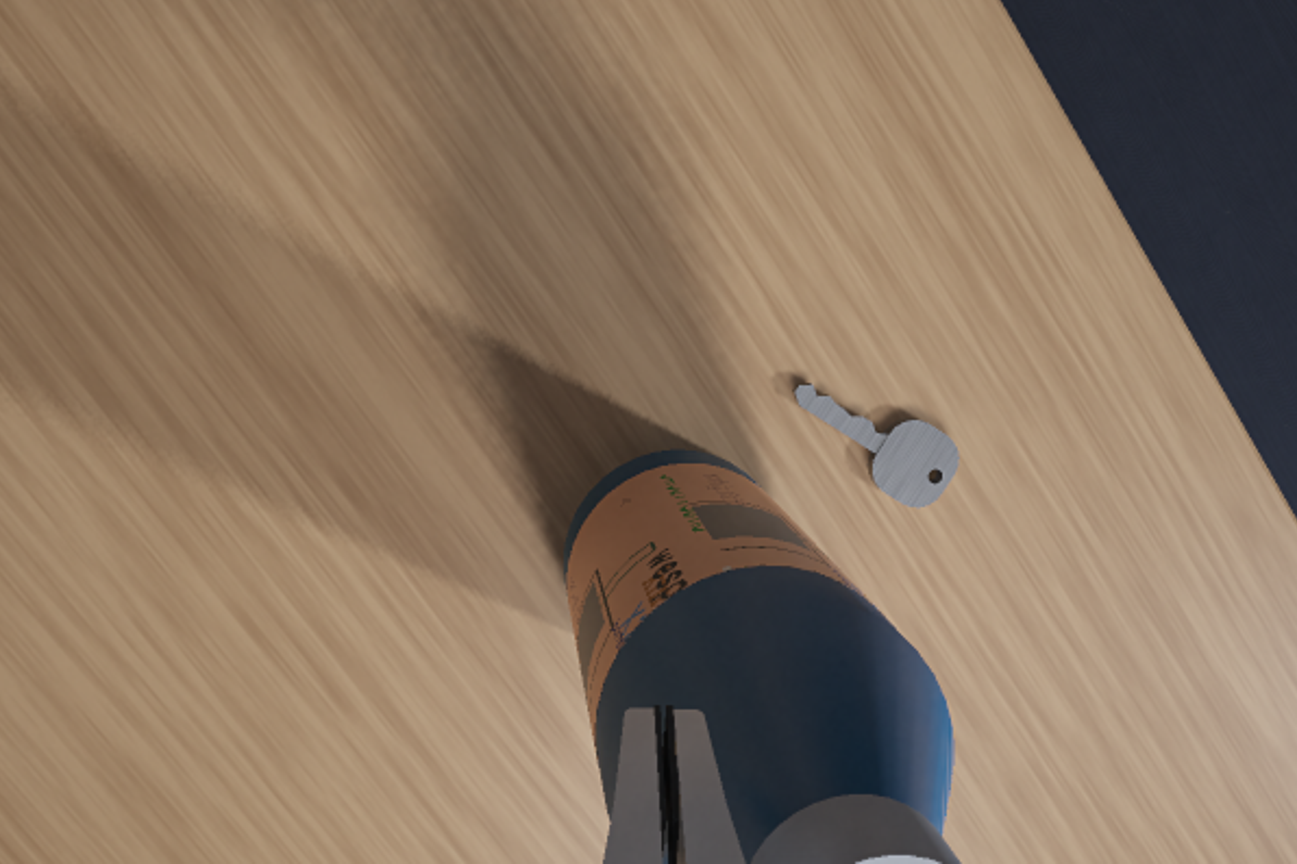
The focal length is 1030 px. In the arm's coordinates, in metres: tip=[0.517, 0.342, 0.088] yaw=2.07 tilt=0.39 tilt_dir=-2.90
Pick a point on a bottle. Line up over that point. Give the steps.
Bottle: pixel (758, 664)
Going straight down, the gripper lands at: (586, 491)
Offset right in the image ≈ 0.016 m
Offset up in the image ≈ 0.005 m (as if seen from straight overhead; perspective puts the point's pixel below the landing spot)
Image right, in the arm's axes = (cos(yaw), sin(yaw)) = (cos(2.07), sin(2.07)) = (-0.479, 0.878)
Image up, in the arm's axes = (-sin(yaw), cos(yaw)) = (-0.878, -0.479)
Move = offset right · image right + offset up · image up = 0.016 · (-0.479, 0.878) + 0.005 · (-0.878, -0.479) = (-0.012, 0.012) m
Target = tip + move = (0.517, 0.342) + (-0.012, 0.012) = (0.505, 0.354) m
Distance to move = √((-0.012)² + 0.012²) = 0.017 m
Lined up before the move (within 0.02 m)? 0.017 < 0.02, so yes
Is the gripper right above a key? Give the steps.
Key: pixel (893, 449)
Going straight down, the gripper lands at: (586, 491)
Offset right in the image ≈ 0.080 m
Offset up in the image ≈ 0.013 m
Image right, in the arm's axes = (cos(yaw), sin(yaw)) = (cos(2.07), sin(2.07)) = (-0.479, 0.878)
Image up, in the arm's axes = (-sin(yaw), cos(yaw)) = (-0.878, -0.479)
Move = offset right · image right + offset up · image up = 0.080 · (-0.479, 0.878) + 0.013 · (-0.878, -0.479) = (-0.050, 0.064) m
Target = tip + move = (0.517, 0.342) + (-0.050, 0.064) = (0.467, 0.406) m
Distance to move = √((-0.050)² + 0.064²) = 0.081 m
Lined up (within 0.02 m)? 0.081 ≥ 0.02, so no
